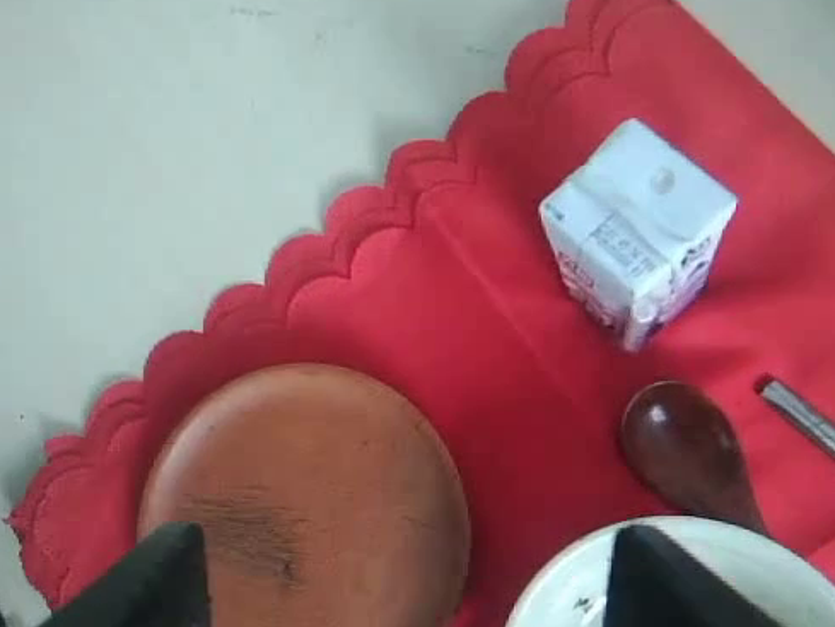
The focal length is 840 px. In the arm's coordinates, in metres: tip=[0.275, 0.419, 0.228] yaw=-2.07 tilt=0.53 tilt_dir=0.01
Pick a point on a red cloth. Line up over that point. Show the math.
Red cloth: at (429, 291)
Spot straight below the gripper: (548, 484)
Error right in the image ~ -0.053 m
Error up in the image ~ 0.085 m
Image right, in the arm's axes = (cos(yaw), sin(yaw)) = (cos(-2.07), sin(-2.07)) = (-0.479, -0.878)
Image up, in the arm's axes = (-sin(yaw), cos(yaw)) = (0.878, -0.479)
Move = error right * image right + error up * image up = -0.053 * (-0.479, -0.878) + 0.085 * (0.878, -0.479) = (0.100, 0.006) m
New position = tip + move = (0.275, 0.419) + (0.100, 0.006) = (0.375, 0.425) m
Length of the move = sqrt(0.100**2 + 0.006**2) = 0.100 m
Lined up before moving (within 0.02 m)? 0.100 >= 0.02, so no
